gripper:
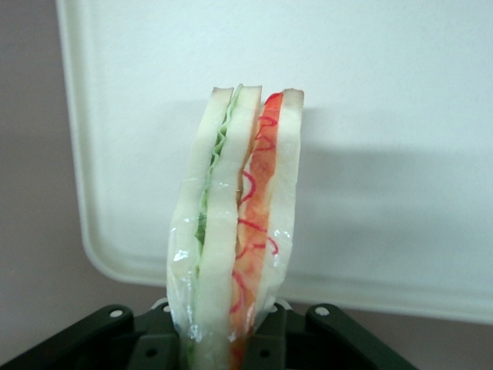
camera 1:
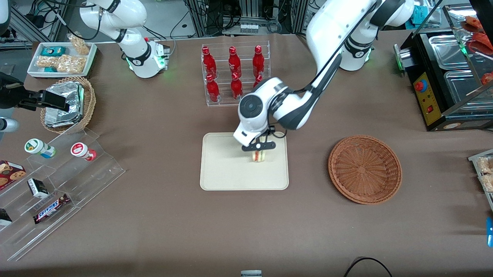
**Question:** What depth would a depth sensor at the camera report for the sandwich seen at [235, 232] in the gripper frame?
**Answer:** 4.1 inches

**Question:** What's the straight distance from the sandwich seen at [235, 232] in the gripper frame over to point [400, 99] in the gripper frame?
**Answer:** 6.0 inches

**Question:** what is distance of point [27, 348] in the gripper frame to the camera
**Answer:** 11.7 inches

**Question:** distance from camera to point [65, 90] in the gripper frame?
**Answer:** 8.4 inches

